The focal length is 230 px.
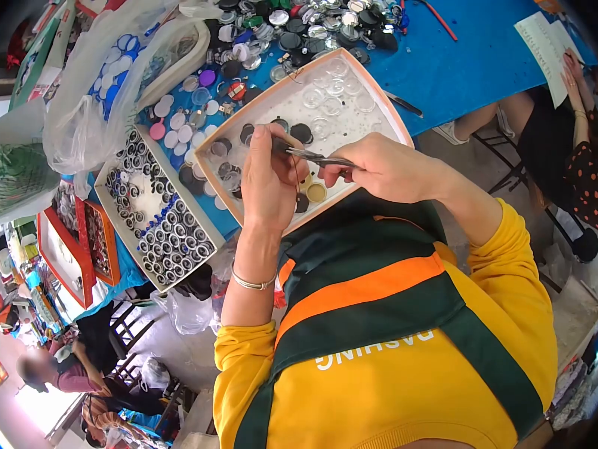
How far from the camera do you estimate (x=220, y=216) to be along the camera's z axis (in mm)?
384

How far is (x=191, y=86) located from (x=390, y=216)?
0.433m

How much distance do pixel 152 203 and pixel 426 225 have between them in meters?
0.527

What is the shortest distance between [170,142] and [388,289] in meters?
0.404

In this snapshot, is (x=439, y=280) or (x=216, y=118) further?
(x=216, y=118)

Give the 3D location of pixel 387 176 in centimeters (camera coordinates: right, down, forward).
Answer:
(7.9, -4.3, 19.3)

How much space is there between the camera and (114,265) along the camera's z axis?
16.41 inches

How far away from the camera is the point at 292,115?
33.1 centimetres

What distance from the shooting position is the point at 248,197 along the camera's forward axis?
225mm

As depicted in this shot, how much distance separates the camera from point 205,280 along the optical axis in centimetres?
59.0

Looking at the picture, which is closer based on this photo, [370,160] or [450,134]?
[370,160]

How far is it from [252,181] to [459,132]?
2.991 ft

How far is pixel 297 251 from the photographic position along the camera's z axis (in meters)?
0.472

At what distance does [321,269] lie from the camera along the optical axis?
1.009 feet

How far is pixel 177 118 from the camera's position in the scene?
0.333m

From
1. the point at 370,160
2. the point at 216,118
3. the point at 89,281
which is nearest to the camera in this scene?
the point at 370,160

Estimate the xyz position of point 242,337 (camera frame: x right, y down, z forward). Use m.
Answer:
(-0.076, 0.154, 0.279)

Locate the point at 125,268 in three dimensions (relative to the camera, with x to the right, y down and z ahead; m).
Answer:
(-0.429, 0.106, 0.441)

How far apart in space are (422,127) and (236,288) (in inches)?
15.05

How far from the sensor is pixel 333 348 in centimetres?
19.2

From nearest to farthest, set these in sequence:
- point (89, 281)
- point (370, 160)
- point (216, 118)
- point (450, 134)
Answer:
point (370, 160)
point (216, 118)
point (89, 281)
point (450, 134)

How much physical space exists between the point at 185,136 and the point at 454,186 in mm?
397

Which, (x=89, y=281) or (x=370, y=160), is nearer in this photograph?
(x=370, y=160)
